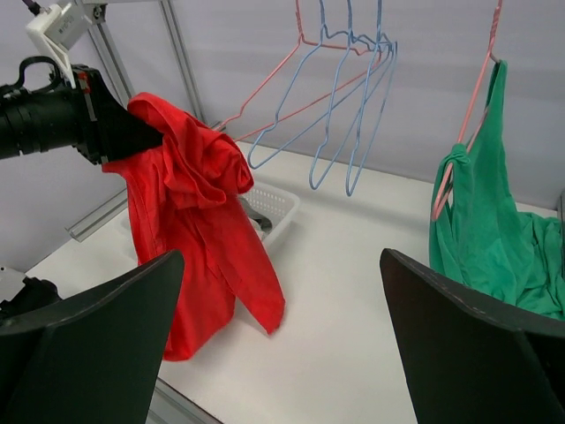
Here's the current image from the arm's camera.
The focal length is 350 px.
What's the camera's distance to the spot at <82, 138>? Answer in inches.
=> About 14.7 in
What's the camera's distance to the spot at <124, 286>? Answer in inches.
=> About 3.9 in
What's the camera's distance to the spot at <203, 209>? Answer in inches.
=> About 19.4 in
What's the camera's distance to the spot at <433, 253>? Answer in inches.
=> About 17.6 in
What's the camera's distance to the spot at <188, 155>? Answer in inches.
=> About 16.9 in
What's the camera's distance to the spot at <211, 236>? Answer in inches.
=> About 20.5 in
